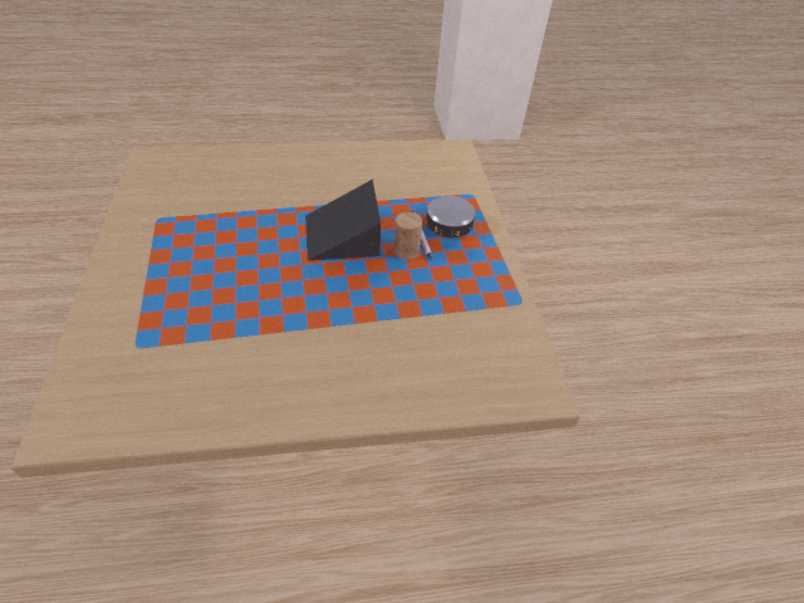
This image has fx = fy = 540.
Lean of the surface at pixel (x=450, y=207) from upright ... 90°
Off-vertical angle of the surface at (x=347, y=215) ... 59°
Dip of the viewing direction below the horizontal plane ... 48°
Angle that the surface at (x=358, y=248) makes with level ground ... 90°
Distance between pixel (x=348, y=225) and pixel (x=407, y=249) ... 10.6 centimetres
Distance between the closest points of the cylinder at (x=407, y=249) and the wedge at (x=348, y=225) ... 2.6 centimetres
